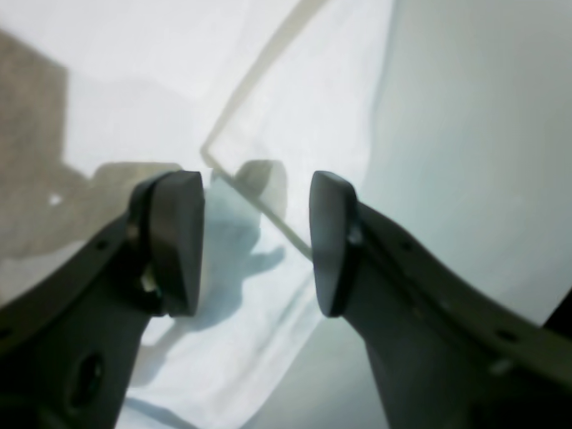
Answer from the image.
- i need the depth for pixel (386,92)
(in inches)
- Estimated at 6.5 inches.
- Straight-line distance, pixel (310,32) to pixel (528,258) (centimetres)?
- Roughly 28.3 centimetres in a straight line.
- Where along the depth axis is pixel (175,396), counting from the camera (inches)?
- Around 6.7 inches.
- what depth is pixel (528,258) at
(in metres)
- That's 0.304 metres.
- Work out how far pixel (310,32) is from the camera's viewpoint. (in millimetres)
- Pixel (310,32) sits about 137 millimetres away.
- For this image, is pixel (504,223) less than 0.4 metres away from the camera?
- Yes
